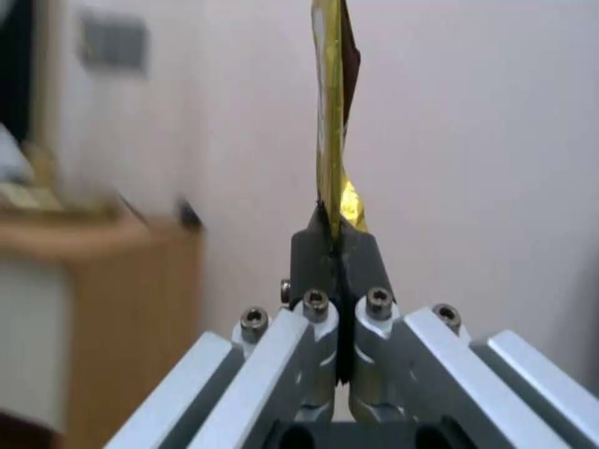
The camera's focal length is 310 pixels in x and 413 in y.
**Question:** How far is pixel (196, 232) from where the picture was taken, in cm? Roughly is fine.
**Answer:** The depth is 62 centimetres.

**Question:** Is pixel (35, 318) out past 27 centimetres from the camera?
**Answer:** Yes.

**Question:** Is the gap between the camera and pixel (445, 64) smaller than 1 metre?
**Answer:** Yes.

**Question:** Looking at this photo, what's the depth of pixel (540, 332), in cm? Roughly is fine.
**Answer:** 67 centimetres, roughly.

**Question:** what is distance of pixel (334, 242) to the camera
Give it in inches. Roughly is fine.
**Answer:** Its depth is about 5 inches.

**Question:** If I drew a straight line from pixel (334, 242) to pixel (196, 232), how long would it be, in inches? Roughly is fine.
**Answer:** Somewhere around 21 inches.

